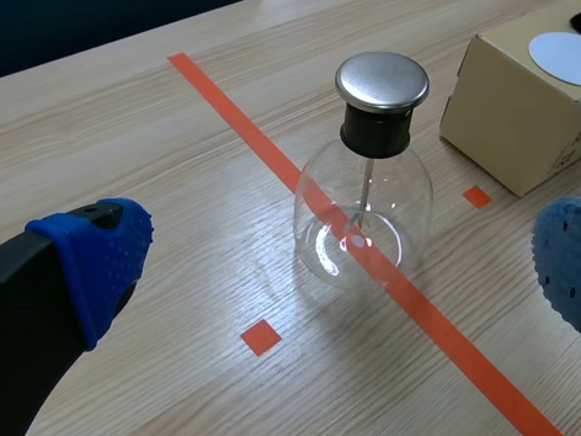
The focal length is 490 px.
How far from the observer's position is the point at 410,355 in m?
0.317

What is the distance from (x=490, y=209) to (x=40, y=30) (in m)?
0.496

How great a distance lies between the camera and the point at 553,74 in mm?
336

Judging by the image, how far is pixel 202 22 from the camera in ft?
1.833

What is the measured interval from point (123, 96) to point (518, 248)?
15.13 inches

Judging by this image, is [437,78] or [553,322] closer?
[553,322]

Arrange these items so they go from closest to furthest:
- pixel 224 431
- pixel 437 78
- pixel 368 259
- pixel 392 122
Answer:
pixel 392 122, pixel 224 431, pixel 368 259, pixel 437 78

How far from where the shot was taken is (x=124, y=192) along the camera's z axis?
39.7cm

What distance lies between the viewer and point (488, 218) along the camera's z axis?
0.388 metres

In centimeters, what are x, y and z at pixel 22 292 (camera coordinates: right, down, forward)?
(-4.1, 1.1, 7.5)

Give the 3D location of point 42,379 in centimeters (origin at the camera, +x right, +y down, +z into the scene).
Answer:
(-4.1, 2.7, 8.2)

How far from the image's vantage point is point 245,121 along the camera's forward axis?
17.85 inches

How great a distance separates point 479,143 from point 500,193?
1.84 inches

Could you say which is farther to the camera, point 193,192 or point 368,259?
point 193,192

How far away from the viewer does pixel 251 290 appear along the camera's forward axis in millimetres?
345

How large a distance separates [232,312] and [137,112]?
0.232 meters

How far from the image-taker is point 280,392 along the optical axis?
11.87 inches

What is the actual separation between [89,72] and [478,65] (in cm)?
37.9

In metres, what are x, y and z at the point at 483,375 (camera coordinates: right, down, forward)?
(0.124, 0.101, 0.309)

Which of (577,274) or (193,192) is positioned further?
(193,192)

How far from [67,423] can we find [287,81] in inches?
13.94

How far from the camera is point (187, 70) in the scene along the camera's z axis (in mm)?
501

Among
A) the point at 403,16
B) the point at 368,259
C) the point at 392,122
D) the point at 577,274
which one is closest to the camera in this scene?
the point at 577,274
